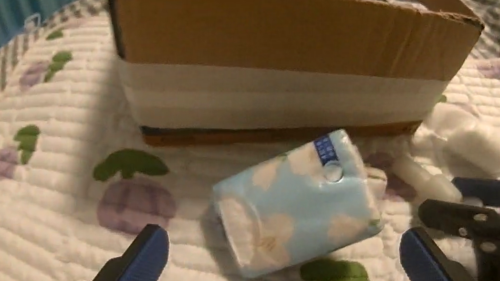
gripper aperture needed for the small blue tissue pack in cm?
5

Say how far the cardboard box at 224,59 is from the small blue tissue pack at 312,201. I need it in cm.
8

